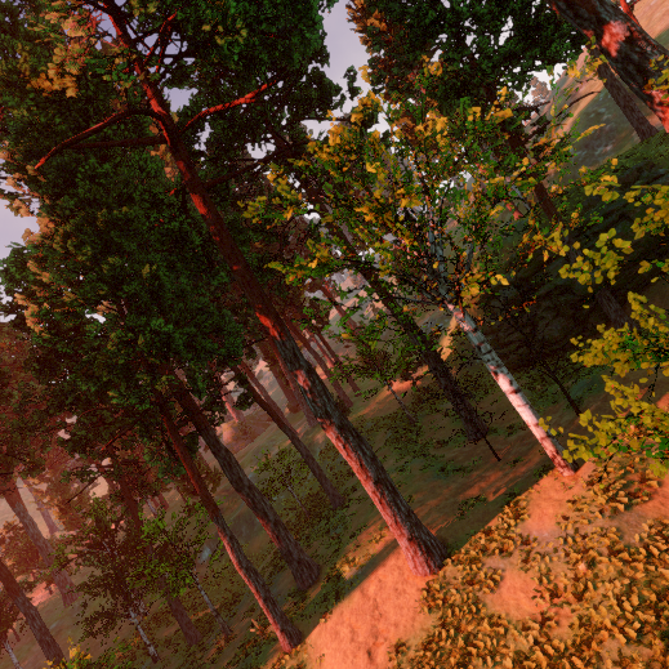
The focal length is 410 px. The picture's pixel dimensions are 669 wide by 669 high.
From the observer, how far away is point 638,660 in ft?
34.3

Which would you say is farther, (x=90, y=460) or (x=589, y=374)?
(x=90, y=460)

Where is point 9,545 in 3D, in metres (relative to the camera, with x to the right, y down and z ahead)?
(-39.24, 25.38, 48.24)

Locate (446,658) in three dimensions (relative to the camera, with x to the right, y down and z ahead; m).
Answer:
(3.28, 9.68, 13.26)

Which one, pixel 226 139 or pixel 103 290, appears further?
pixel 226 139

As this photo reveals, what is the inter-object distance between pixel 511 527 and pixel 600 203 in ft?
68.4

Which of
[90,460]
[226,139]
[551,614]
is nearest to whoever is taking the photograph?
[551,614]

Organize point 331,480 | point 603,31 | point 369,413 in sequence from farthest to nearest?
1. point 369,413
2. point 331,480
3. point 603,31

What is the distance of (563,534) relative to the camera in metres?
14.5

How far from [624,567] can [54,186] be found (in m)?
24.2

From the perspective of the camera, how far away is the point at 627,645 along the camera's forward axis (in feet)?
35.5

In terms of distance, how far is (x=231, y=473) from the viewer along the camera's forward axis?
20516 millimetres

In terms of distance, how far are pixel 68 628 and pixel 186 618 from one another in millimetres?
18804

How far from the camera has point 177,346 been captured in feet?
53.9

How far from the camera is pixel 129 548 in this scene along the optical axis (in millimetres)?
30935

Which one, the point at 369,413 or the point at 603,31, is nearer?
the point at 603,31

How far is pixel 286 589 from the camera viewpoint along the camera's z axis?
22.1 m

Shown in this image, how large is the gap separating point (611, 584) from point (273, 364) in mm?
41436

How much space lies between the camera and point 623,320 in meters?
25.4

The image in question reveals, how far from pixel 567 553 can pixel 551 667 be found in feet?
11.3

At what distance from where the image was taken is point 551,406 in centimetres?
2320

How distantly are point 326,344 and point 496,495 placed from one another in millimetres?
28832

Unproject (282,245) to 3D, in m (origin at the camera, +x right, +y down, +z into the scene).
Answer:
(-3.01, -5.08, 23.02)
